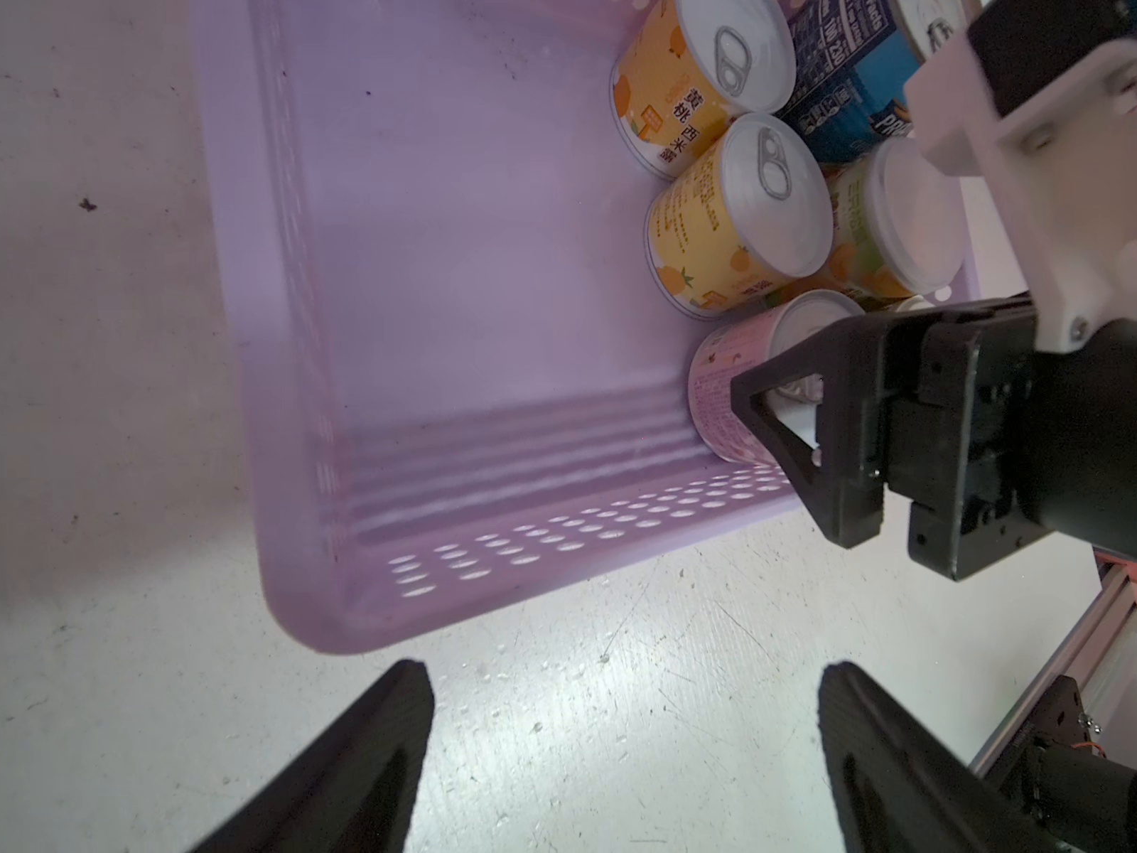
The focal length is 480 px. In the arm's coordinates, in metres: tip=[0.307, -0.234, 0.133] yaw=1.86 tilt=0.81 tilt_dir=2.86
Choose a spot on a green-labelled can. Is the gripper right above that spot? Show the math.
Green-labelled can: at (891, 213)
Going straight down, the gripper lands at: (480, 599)
Gap right in the picture: about 0.165 m
Gap up in the picture: about 0.166 m
Picture right, in the arm's axes = (cos(yaw), sin(yaw)) = (cos(1.86), sin(1.86)) = (-0.285, 0.958)
Picture up, in the arm's axes = (-sin(yaw), cos(yaw)) = (-0.958, -0.285)
Move = gap right * picture right + gap up * picture up = 0.165 * (-0.285, 0.958) + 0.166 * (-0.958, -0.285) = (-0.206, 0.111) m
Target = tip + move = (0.307, -0.234) + (-0.206, 0.111) = (0.101, -0.123) m
Length of the move = sqrt((-0.206)^2 + 0.111^2) = 0.234 m
Lined up (within 0.02 m)? 0.234 >= 0.02, so no
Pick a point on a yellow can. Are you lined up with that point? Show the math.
Yellow can: at (737, 223)
Going straight down, the gripper lands at: (480, 599)
Gap right in the picture: about 0.087 m
Gap up in the picture: about 0.150 m
Picture right, in the arm's axes = (cos(yaw), sin(yaw)) = (cos(1.86), sin(1.86)) = (-0.285, 0.958)
Picture up, in the arm's axes = (-sin(yaw), cos(yaw)) = (-0.958, -0.285)
Move = gap right * picture right + gap up * picture up = 0.087 * (-0.285, 0.958) + 0.150 * (-0.958, -0.285) = (-0.168, 0.041) m
Target = tip + move = (0.307, -0.234) + (-0.168, 0.041) = (0.139, -0.193) m
Length of the move = sqrt((-0.168)^2 + 0.041^2) = 0.173 m
Lined up (within 0.02 m)? 0.173 >= 0.02, so no
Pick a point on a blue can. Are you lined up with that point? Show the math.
Blue can: at (841, 102)
Going straight down, the gripper lands at: (480, 599)
Gap right in the picture: about 0.146 m
Gap up in the picture: about 0.221 m
Picture right, in the arm's axes = (cos(yaw), sin(yaw)) = (cos(1.86), sin(1.86)) = (-0.285, 0.958)
Picture up, in the arm's axes = (-sin(yaw), cos(yaw)) = (-0.958, -0.285)
Move = gap right * picture right + gap up * picture up = 0.146 * (-0.285, 0.958) + 0.221 * (-0.958, -0.285) = (-0.253, 0.077) m
Target = tip + move = (0.307, -0.234) + (-0.253, 0.077) = (0.054, -0.157) m
Length of the move = sqrt((-0.253)^2 + 0.077^2) = 0.264 m
Lined up (within 0.02 m)? 0.264 >= 0.02, so no
